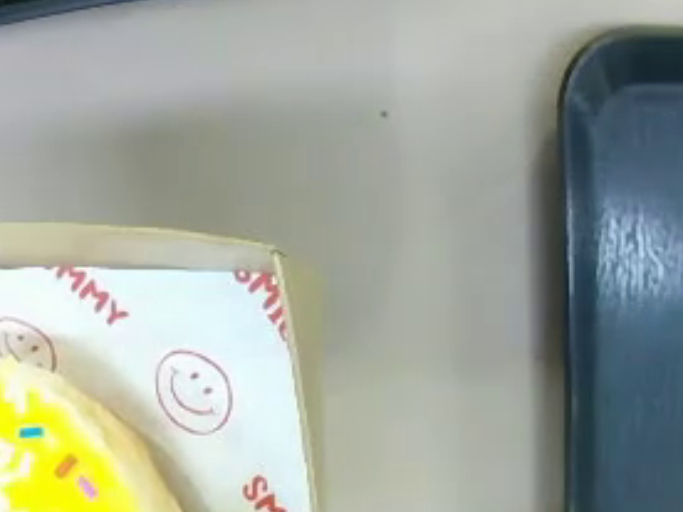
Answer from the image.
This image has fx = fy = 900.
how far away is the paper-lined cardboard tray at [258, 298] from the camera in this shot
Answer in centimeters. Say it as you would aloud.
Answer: fifteen centimetres
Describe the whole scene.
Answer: A cardboard box or tray lined with white paper printed with red smiley faces and lettering sits at the lower left of a pale surface, holding a round baked item with yellow topping and colourful sprinkles. A dark tray is partly visible on the right, and the edge of another dark object shows at the top left.
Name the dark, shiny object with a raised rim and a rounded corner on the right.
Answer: a tray
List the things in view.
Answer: paper-lined cardboard box, sprinkled yellow-topped baked item, dark tray, pale tabletop, dark edge at top left
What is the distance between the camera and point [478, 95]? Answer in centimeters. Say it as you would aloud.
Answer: thirty-four centimetres
